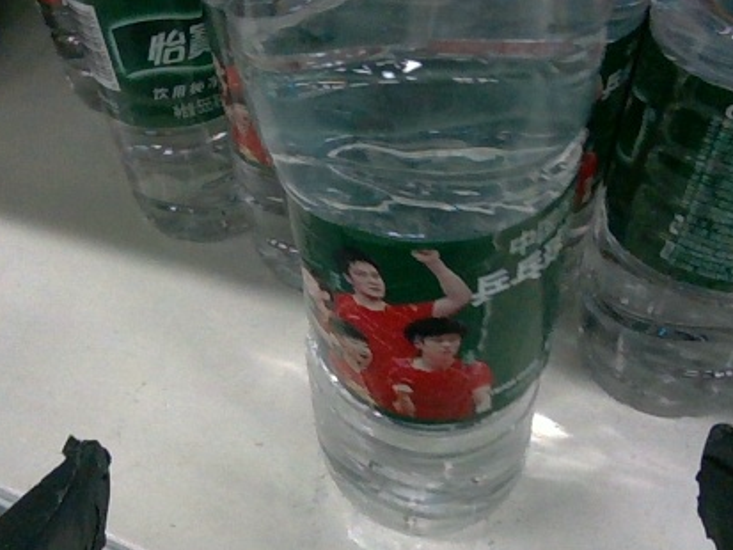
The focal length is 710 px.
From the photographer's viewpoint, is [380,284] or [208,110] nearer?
[380,284]

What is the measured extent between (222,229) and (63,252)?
72 millimetres

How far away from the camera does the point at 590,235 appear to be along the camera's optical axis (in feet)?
0.699

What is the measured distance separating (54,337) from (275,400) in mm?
95

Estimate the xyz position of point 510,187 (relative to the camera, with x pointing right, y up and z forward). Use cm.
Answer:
(2.2, 1.3, 11.0)

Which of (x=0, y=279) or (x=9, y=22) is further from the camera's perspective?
(x=9, y=22)

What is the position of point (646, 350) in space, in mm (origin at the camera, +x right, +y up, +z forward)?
(82, -22, 211)

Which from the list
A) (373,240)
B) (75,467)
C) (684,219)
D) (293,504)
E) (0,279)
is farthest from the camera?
(0,279)

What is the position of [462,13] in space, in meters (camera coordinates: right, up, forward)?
(0.013, 0.035, 0.095)

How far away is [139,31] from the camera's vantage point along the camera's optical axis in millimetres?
229

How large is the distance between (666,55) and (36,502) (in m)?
0.152

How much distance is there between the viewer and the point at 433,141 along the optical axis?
104 millimetres

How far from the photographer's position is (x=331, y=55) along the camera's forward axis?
99mm

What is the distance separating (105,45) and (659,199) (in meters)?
0.178

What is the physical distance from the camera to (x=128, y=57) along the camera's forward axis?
236mm

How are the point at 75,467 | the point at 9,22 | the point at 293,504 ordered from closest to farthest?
the point at 75,467 < the point at 293,504 < the point at 9,22

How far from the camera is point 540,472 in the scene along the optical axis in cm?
21.8

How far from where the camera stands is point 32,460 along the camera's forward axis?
0.230 meters

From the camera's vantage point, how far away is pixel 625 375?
22.3cm

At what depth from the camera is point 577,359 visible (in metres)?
0.246

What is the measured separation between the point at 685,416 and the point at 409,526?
0.314 ft

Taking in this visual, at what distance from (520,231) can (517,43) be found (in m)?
0.030

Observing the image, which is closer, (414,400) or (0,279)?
(414,400)
